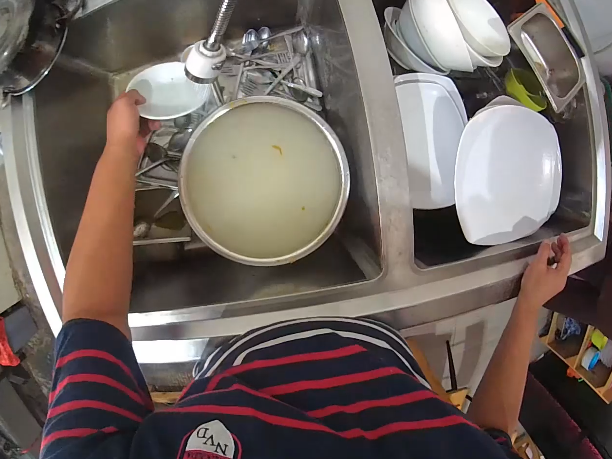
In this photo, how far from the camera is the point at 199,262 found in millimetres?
580

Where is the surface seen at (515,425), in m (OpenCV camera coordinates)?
(0.347, 0.300, 0.310)

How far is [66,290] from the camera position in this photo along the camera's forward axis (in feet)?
0.907

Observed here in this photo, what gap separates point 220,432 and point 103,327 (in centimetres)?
20.5

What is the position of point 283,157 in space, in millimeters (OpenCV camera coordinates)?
(-34, -114, 462)

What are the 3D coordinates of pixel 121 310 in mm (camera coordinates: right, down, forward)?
(-233, 103, 319)

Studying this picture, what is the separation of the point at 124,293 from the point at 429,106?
1.843 ft

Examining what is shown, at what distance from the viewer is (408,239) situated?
1.328 ft

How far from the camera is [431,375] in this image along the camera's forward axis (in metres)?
1.157

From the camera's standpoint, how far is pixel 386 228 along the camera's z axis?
396 mm

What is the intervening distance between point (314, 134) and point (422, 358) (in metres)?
1.311

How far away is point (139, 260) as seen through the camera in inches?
23.25

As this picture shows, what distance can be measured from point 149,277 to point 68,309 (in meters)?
0.325

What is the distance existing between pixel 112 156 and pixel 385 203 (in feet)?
1.225

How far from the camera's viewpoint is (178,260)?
584mm

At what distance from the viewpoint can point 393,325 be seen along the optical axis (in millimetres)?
411

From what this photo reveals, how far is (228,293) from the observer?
0.567m
